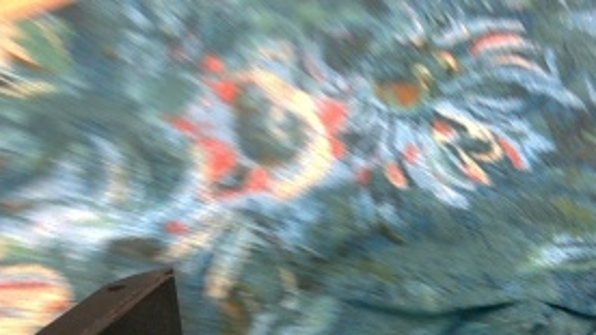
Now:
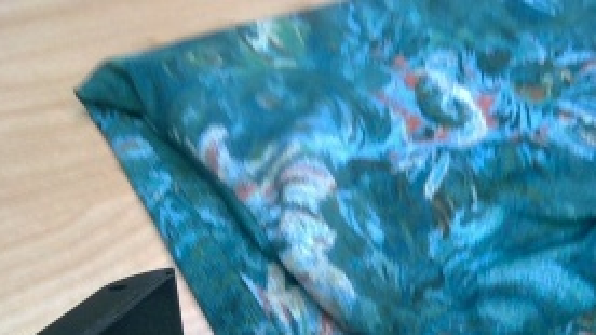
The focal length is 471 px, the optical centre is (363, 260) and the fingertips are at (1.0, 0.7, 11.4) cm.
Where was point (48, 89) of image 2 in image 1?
out of view
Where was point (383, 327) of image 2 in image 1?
out of view
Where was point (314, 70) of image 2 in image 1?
[82, 91]
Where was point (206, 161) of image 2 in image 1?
out of view
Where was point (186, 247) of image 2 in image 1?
out of view
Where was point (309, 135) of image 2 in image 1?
[26, 217]
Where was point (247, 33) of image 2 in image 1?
out of view
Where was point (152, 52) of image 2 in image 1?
out of view
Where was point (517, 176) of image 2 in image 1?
[354, 243]
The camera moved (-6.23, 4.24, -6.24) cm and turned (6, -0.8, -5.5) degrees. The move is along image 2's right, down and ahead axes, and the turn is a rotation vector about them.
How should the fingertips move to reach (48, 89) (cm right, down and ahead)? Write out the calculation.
Match in image 1: out of view, so can't triangulate
Depth by eye ≈ 20.5 cm
Right of the camera ≈ -13.9 cm
Down from the camera ≈ -7.5 cm
Offset = (right, down, depth) - fingertips = (-13.9, -7.5, 20.5) - (1.0, 0.7, 11.4) = (-14.9, -8.2, 9.1) cm
Between the fingers? no
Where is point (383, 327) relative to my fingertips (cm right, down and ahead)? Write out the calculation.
Match in image 1: out of view, so can't triangulate
Depth by eye ≈ 13.9 cm
Right of the camera = (x - centre x) · depth / focal length = (383 - 363) · 13.9 / 471 = 0.6 cm
Down from the camera = (y - centre y) · depth / focal length = (327 - 260) · 13.9 / 471 = 2.0 cm
Offset = (right, down, depth) - fingertips = (0.6, 2.0, 13.9) - (1.0, 0.7, 11.4) = (-0.4, 1.3, 2.5) cm
Between the fingers? no
